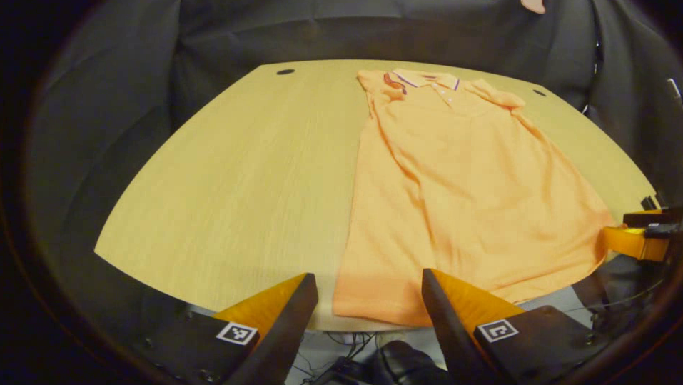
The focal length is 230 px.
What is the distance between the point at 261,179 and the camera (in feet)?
0.853

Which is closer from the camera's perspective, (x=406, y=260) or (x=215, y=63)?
(x=406, y=260)

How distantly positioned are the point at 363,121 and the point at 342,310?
30.4 cm

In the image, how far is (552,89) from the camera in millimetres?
514

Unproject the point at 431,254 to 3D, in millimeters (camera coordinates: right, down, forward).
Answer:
(77, 63, 183)

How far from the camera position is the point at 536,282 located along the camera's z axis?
13.8 cm

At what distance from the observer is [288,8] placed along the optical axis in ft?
1.756

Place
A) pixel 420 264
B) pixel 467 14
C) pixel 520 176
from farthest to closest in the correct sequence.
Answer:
pixel 467 14 → pixel 520 176 → pixel 420 264

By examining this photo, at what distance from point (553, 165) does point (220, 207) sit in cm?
45.9

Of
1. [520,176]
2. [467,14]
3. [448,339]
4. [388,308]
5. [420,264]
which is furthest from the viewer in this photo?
[467,14]

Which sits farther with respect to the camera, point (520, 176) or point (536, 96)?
point (536, 96)

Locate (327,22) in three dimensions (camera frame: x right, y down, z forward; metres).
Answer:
(-0.069, -0.649, 0.572)

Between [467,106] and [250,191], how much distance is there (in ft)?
1.401

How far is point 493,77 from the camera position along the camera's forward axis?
0.561m

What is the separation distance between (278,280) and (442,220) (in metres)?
0.160

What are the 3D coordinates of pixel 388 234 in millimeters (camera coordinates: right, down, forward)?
(42, 44, 200)

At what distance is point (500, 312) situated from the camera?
0.074 meters

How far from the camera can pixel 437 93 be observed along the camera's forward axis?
1.403ft

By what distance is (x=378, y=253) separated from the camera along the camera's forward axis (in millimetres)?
187

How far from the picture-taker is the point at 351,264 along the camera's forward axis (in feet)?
0.596

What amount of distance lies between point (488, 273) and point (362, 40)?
809 millimetres

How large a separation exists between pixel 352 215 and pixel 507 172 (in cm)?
21.2
